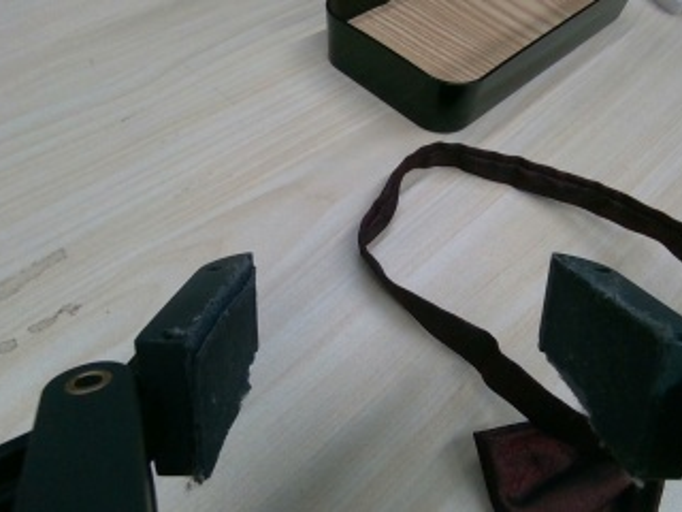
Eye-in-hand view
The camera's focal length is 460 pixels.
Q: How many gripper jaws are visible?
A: There are two gripper jaws visible.
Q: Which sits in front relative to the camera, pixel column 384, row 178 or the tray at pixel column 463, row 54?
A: pixel column 384, row 178
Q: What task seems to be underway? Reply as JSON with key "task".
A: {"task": "reaching to grasp a dark fabric item with a strap"}
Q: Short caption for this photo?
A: Gripper over a dark strap near a tray
